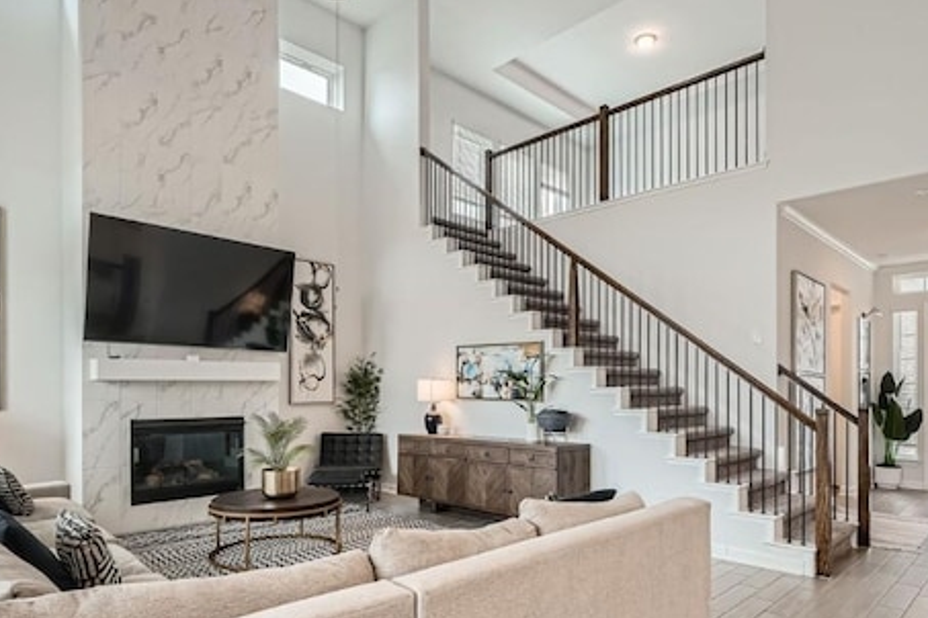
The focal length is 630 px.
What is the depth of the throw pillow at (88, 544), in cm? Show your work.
Opposite edges: (65, 509), (97, 586)
Physical span ~ 27.5 cm
Span in the image = sqrt((97 - 65)**2 + (586 - 509)**2) = 83 px
Depth = focal length * physical span / span in the image = 630 * 27.5 / 83 = 208.7 cm
